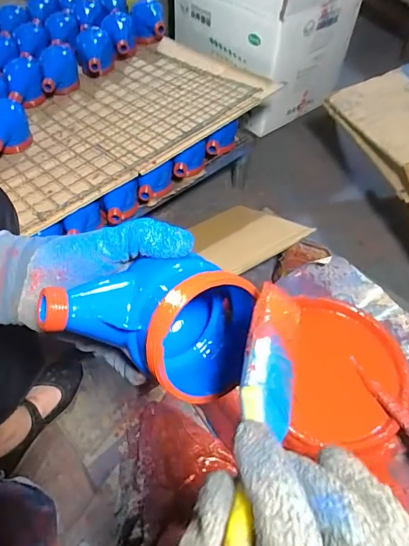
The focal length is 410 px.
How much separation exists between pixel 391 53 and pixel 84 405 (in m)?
1.379

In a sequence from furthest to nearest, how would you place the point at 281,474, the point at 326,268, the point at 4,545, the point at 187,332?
the point at 326,268, the point at 4,545, the point at 187,332, the point at 281,474

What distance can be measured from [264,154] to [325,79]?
0.253 m

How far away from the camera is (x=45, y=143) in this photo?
2.627ft

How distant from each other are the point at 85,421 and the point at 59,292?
533mm

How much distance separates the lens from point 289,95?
1141mm

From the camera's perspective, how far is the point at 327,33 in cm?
106.3

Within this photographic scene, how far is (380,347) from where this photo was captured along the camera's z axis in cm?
51.3

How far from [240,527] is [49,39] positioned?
1.121 metres

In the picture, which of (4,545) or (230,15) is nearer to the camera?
(4,545)

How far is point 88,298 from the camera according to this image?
0.239 m

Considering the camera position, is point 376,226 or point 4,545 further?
point 376,226

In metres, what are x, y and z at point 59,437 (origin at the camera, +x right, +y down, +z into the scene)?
(-0.248, 0.279, 0.673)

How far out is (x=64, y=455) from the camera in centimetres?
65.5

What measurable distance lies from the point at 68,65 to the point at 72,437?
30.75 inches

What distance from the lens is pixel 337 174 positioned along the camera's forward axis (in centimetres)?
115.7

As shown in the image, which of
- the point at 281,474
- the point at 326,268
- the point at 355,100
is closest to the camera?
the point at 281,474

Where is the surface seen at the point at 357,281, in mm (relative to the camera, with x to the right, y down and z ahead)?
(200, 12, 593)

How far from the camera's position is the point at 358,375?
0.509 metres

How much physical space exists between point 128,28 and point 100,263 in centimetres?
91.2

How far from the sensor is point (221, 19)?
1071 mm

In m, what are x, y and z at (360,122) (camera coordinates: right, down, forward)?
(0.301, -0.298, 0.877)

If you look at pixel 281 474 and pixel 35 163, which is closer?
pixel 281 474
